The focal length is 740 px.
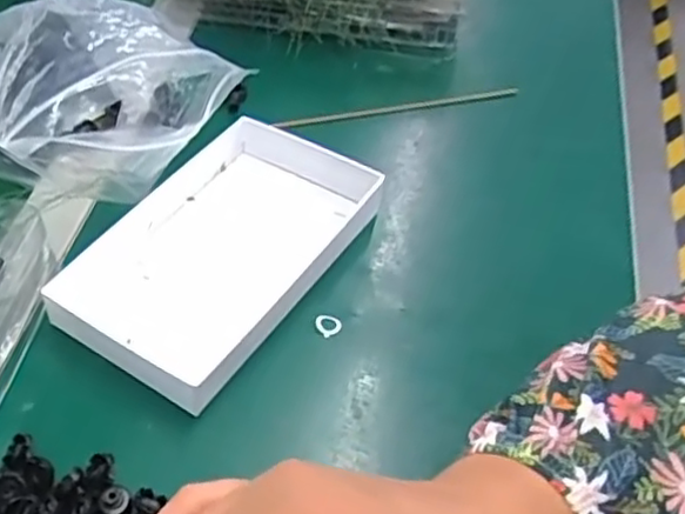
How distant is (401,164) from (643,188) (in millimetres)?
1425

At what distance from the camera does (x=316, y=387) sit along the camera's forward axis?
0.362 m

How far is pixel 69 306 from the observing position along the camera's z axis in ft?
1.139

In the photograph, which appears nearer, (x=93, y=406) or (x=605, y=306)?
(x=93, y=406)

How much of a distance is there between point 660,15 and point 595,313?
7.023 ft

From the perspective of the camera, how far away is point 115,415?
33.5 centimetres

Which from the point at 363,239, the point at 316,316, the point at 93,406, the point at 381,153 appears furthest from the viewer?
the point at 381,153

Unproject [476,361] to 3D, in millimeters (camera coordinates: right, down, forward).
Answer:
(65, 54, 390)

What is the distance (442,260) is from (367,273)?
1.78 inches

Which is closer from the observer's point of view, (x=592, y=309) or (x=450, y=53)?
(x=592, y=309)

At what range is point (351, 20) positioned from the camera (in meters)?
0.559

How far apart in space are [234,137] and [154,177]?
0.249 feet

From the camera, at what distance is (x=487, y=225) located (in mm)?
469

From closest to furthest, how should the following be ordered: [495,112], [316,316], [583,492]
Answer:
[583,492] < [316,316] < [495,112]

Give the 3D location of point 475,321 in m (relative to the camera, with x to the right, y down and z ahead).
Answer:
(0.067, 0.036, 0.412)

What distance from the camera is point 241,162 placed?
0.480 metres

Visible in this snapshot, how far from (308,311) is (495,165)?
0.596 feet

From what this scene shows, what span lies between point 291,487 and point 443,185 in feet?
1.007

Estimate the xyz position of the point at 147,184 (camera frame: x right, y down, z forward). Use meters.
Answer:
(-0.111, -0.041, 0.411)

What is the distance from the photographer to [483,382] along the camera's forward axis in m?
0.380

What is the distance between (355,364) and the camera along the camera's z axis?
37.5cm

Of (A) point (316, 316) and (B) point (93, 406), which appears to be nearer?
(B) point (93, 406)

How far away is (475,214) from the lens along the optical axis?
47.2 cm
